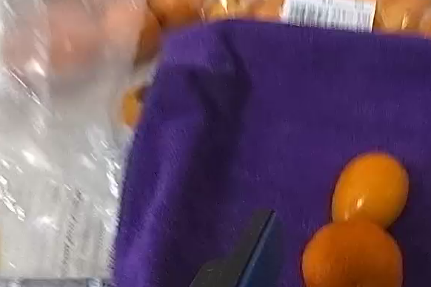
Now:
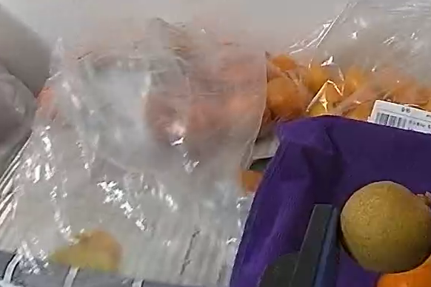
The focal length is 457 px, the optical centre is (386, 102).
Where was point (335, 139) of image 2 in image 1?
[236, 49]
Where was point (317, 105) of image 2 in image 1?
[215, 4]
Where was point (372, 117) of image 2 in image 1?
[285, 13]
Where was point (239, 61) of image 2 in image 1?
out of view
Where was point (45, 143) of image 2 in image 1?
out of view
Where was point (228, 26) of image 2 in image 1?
out of view
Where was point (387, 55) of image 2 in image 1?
out of view
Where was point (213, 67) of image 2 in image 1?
out of view
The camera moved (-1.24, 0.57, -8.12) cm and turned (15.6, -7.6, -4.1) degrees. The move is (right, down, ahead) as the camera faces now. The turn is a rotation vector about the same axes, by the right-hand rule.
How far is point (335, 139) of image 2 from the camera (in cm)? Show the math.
In image 1: (236, 49)
Lens distortion: too large to triangulate
Estimated depth ≈ 33.0 cm
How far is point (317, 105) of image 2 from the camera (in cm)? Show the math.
In image 1: (215, 4)
Lens distortion: too large to triangulate
Estimated depth ≈ 36.5 cm
